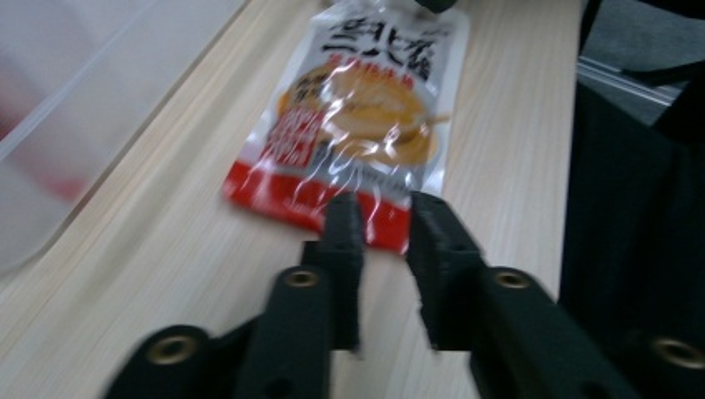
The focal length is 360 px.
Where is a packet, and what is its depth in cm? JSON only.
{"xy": [351, 132], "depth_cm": 16.3}
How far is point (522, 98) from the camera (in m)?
0.209
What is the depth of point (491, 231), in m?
0.167
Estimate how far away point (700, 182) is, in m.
0.266
